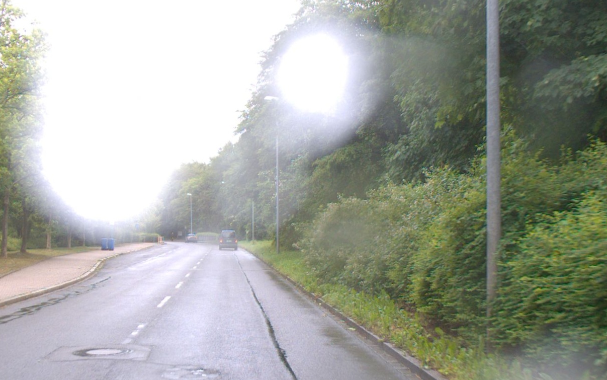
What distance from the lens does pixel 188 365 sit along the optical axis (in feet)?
30.7

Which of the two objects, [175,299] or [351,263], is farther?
[351,263]

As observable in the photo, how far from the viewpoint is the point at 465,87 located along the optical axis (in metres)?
11.9

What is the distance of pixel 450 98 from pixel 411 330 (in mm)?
3626

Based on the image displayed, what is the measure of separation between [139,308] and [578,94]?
954cm

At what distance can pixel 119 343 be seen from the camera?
428 inches

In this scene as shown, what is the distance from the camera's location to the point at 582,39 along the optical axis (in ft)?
44.6

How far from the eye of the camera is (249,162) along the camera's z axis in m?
56.1

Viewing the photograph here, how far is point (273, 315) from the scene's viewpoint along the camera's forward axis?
1511 centimetres

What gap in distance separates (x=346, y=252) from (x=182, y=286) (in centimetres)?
519

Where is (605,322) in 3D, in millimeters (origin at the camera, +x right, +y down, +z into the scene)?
(2430, 1020, 6691)

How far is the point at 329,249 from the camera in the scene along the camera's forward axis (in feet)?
68.4

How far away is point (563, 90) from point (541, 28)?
1.03 meters

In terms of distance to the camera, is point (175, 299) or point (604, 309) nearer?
point (604, 309)

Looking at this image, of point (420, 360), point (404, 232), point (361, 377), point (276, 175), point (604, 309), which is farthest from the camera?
point (276, 175)

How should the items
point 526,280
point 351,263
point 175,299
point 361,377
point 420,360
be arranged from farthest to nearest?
1. point 351,263
2. point 175,299
3. point 420,360
4. point 361,377
5. point 526,280

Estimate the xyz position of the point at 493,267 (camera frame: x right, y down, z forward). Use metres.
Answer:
(2.05, 0.80, 8.93)

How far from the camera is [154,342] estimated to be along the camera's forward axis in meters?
11.2

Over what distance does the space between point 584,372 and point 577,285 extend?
2.32 feet

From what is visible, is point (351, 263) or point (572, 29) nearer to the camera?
point (572, 29)

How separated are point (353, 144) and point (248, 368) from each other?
29.1m

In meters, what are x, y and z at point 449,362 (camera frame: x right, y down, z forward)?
(1.58, 1.78, 8.86)

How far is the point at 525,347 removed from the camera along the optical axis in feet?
28.0
